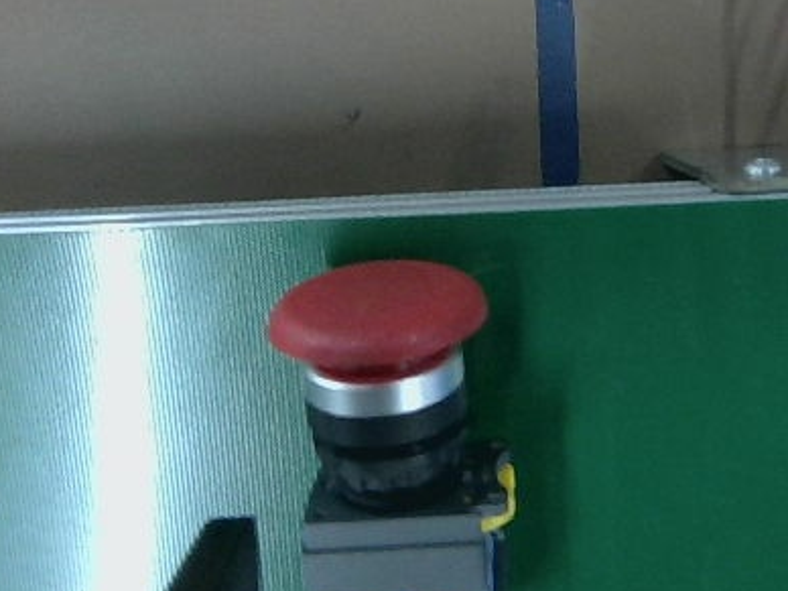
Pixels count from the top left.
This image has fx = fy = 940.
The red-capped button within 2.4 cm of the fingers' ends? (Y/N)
N
